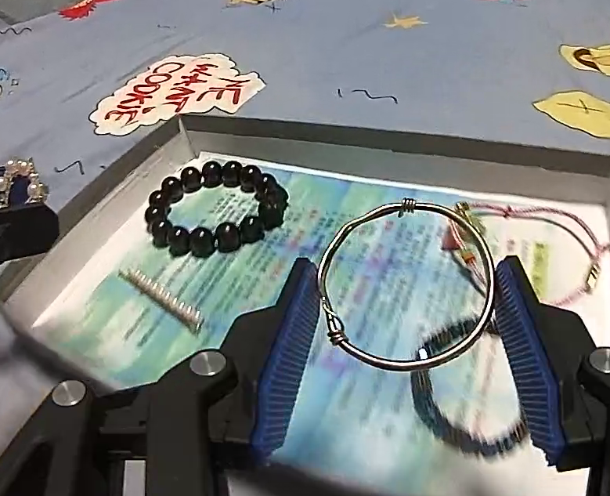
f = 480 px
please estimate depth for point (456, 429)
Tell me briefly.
I'd say 6.7 in.

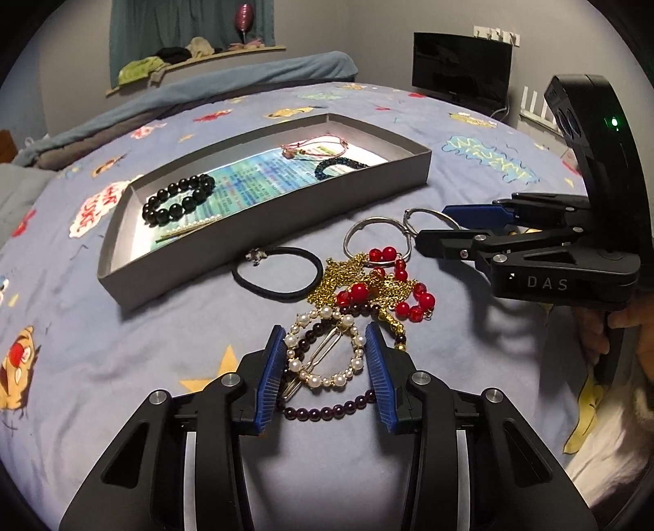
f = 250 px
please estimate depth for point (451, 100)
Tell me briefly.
I'd say 46.0 in.

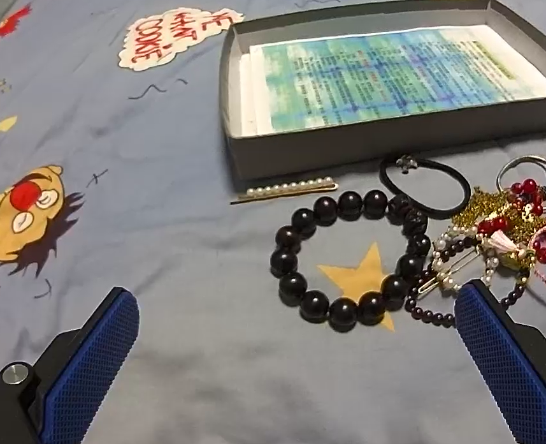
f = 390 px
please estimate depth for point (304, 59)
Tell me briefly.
I'd say 13.7 in.

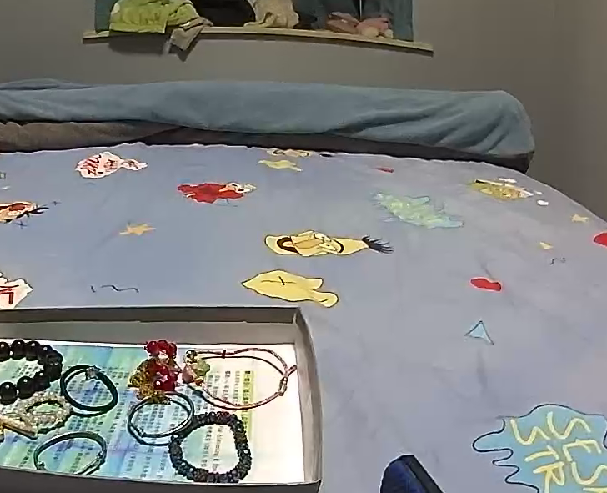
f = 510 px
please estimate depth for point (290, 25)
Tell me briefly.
I'd say 92.3 in.

